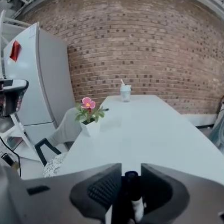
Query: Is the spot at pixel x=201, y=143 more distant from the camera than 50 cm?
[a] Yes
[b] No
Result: b
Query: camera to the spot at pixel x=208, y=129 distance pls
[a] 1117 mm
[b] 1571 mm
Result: a
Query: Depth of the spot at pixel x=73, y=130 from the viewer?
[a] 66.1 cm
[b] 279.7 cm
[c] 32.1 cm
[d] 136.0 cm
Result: a
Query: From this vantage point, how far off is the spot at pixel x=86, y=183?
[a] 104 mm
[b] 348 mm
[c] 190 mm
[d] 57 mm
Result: d
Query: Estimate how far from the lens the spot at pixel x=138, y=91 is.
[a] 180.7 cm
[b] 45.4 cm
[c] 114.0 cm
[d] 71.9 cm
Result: c
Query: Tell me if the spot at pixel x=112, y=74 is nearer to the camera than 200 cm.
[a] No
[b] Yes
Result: b
